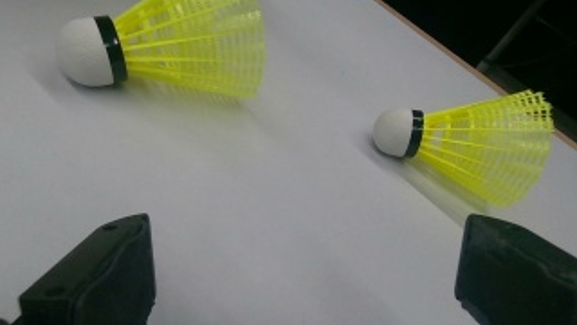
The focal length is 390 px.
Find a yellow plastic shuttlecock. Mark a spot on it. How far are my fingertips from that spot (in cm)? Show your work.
Where the fingertips would meet: at (304, 232), depth ≈ 11.2 cm
Yellow plastic shuttlecock: at (184, 40), depth ≈ 16.4 cm
Ahead = object depth - fingertip depth = 16.4 - 11.2 = 5.2 cm
Right of the fingertips ≈ -4.6 cm
Down from the fingertips ≈ -7.7 cm
Total distance = sqrt(ahead^2 + right^2 + down^2) = sqrt(5.2^2 + (-4.6)^2 + (-7.7)^2) = 10.4 cm
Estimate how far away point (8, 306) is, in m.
0.105
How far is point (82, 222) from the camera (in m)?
0.128
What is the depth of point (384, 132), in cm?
21.4
